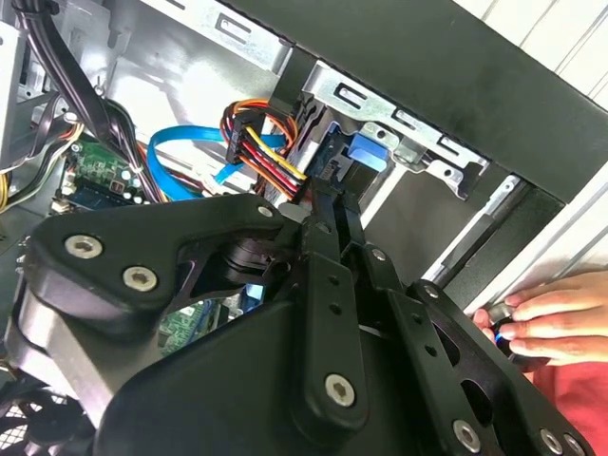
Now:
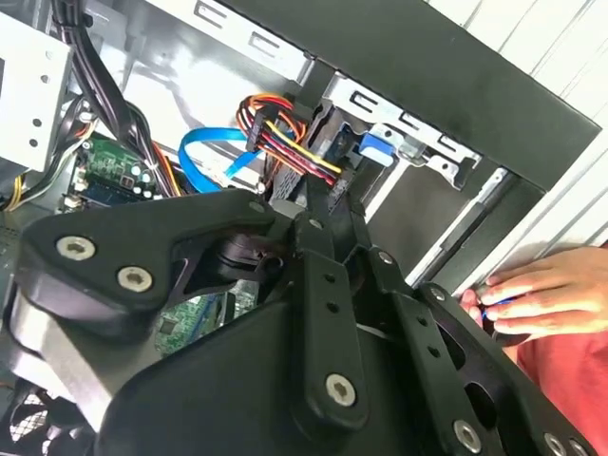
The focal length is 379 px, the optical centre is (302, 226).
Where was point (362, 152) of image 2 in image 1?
[352, 155]
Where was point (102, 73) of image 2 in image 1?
[71, 67]
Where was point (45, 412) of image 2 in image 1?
[25, 426]
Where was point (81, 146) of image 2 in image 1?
[69, 149]
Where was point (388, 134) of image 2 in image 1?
[381, 134]
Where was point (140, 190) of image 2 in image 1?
[130, 195]
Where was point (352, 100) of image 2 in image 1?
[337, 93]
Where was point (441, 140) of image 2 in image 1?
[441, 141]
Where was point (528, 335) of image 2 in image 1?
[548, 360]
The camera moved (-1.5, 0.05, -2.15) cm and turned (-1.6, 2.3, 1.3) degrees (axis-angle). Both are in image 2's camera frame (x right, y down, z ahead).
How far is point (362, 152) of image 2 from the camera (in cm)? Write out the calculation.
Match in image 1: (352, 155)
Lens distortion: small
With the camera's turn undone = (352, 155) rotated by (1.6, -2.3, -1.3) degrees = (335, 143)
Parallax in x = 335 - 362 = -27 px
Pixels from centre = 335 - 302 = 33 px
Depth = (focal length * move right - pixels from centre * move ahead) / parallax = (379 * (-1.5) - 33 * (-2.15)) / (-27) = (-568.5 - (-70.95)) / (-27) = -497.55 / (-27) = 18.4 cm
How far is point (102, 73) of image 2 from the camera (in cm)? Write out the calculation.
Match in image 1: (71, 67)
Lens distortion: small
With the camera's turn undone = (71, 67) rotated by (1.6, -2.3, -1.3) degrees = (43, 56)
Parallax in x = 43 - 102 = -59 px
Pixels from centre = 43 - 302 = -259 px
Depth = (focal length * move right - pixels from centre * move ahead) / parallax = (379 * (-1.5) - (-259) * (-2.15)) / (-59) = (-568.5 - 556.85) / (-59) = -1125.35 / (-59) = 19.1 cm
